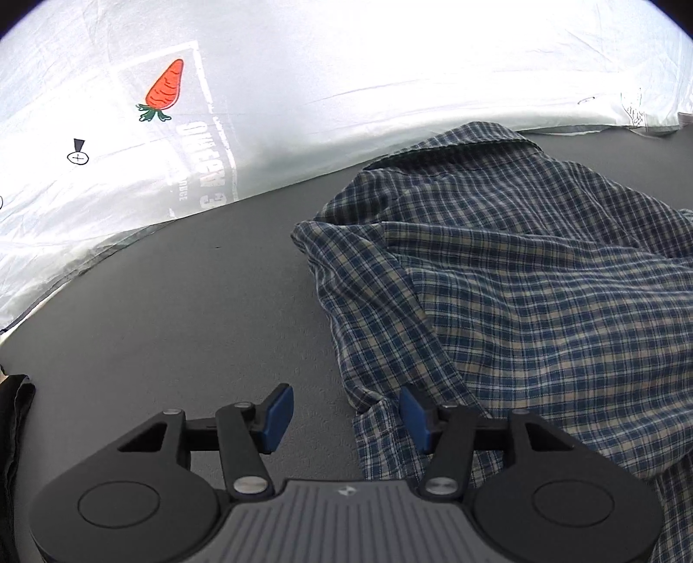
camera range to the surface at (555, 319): 16.5 cm
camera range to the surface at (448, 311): 16.8 cm
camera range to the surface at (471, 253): 19.4 cm
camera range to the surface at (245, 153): 27.4 cm
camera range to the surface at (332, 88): 22.3 cm
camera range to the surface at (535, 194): 20.6 cm
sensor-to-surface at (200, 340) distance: 22.6 cm
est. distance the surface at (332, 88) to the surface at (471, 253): 18.0 cm
